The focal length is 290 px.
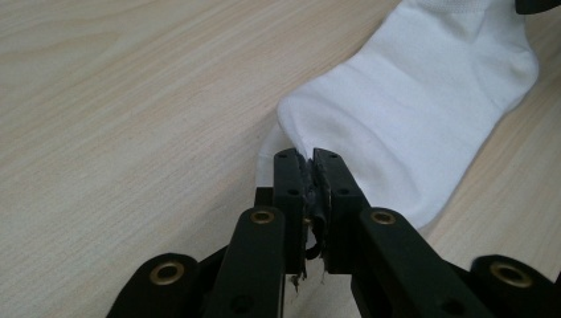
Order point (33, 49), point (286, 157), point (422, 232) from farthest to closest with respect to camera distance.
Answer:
point (33, 49) > point (422, 232) > point (286, 157)

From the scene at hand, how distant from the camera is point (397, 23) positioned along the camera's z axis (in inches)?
7.11

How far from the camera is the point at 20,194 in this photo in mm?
116

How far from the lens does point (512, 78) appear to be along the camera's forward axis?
0.581 feet

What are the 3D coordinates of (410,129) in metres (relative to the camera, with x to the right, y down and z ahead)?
(0.069, -0.016, 0.151)

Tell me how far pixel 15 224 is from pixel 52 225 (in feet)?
0.043

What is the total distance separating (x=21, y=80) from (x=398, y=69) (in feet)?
0.652

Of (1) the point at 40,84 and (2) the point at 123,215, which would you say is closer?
(2) the point at 123,215

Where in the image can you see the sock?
[412, 111]

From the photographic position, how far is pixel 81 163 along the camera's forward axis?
125 millimetres

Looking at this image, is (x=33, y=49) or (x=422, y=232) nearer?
(x=422, y=232)

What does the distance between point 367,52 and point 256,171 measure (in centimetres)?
10.2

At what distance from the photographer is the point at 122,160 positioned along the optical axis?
0.128m

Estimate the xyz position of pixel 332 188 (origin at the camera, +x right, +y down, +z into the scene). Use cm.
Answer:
(1.5, 0.8, 8.1)

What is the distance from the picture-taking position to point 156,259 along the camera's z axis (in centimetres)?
6.2

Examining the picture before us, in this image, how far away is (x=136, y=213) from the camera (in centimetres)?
11.9

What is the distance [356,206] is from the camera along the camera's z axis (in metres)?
0.077

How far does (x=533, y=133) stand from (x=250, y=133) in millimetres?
166
